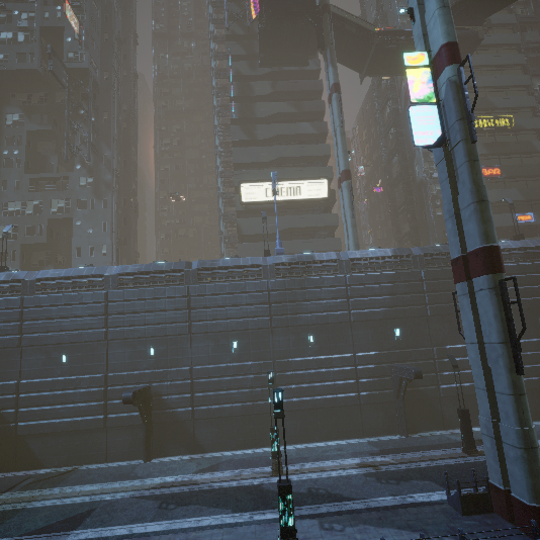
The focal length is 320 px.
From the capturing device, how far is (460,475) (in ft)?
50.6

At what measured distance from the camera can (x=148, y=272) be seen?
25.1 metres

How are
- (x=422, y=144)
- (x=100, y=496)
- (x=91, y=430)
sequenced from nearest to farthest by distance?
(x=422, y=144)
(x=100, y=496)
(x=91, y=430)

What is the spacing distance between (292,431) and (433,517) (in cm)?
1154

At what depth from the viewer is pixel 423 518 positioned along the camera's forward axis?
12115 millimetres

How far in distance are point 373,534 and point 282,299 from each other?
15.2 m

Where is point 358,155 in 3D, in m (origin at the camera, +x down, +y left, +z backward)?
(-21.24, -16.57, -61.47)

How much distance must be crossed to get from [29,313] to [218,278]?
13.8m

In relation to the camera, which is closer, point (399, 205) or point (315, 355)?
point (315, 355)

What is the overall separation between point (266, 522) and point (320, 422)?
10.6 meters

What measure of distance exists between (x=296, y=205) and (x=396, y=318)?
65.3ft

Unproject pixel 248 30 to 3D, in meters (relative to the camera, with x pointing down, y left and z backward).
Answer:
(-30.84, 2.77, -43.76)

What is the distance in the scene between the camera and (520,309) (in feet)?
36.0

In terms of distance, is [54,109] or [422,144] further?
[54,109]

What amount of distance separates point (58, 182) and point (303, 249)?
32.3 metres

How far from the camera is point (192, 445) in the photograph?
22.1m

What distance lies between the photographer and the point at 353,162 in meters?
64.6

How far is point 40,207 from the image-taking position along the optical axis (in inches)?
1592

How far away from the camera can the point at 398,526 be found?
11.7 metres

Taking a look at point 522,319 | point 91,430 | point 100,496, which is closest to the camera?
point 522,319

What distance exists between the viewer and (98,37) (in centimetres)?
4524

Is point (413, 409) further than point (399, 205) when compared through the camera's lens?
No

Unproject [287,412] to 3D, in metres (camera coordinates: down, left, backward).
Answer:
(10.27, -1.29, -22.75)
